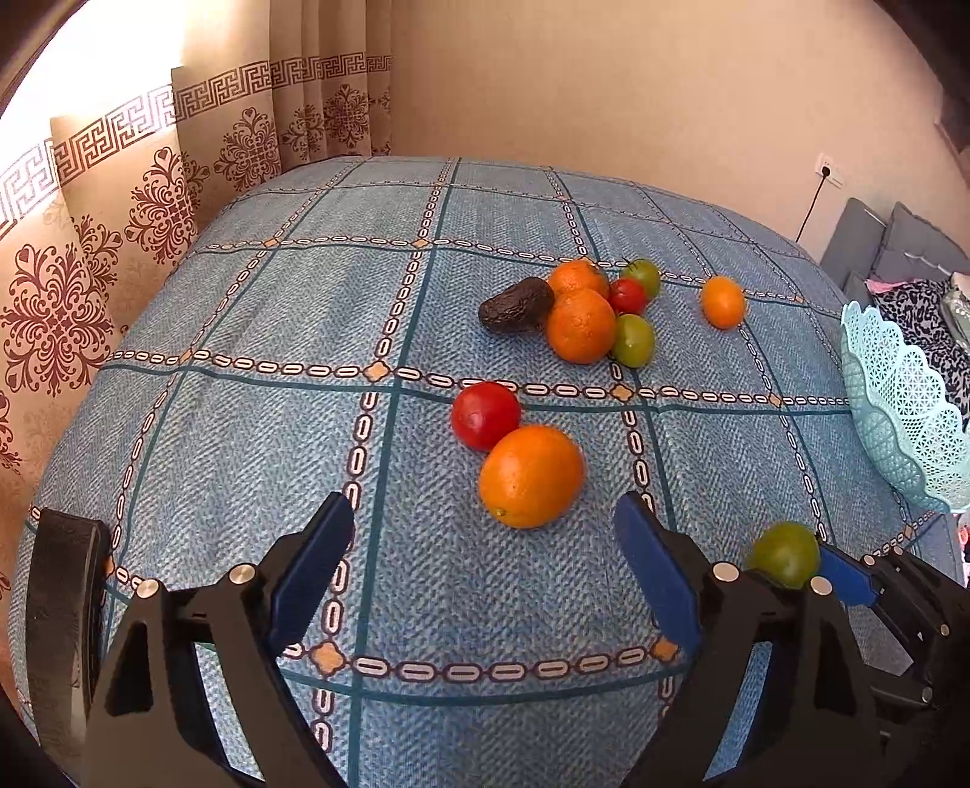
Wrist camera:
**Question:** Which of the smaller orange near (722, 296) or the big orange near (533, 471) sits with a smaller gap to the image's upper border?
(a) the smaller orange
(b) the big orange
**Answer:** a

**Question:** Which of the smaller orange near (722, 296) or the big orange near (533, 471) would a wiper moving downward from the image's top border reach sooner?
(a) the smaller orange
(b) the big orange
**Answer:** a

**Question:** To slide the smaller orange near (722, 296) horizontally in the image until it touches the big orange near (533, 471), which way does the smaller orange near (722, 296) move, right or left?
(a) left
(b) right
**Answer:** a

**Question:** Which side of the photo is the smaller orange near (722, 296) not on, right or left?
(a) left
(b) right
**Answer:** a

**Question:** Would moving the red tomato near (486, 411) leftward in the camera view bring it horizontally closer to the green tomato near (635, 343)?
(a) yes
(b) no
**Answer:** b

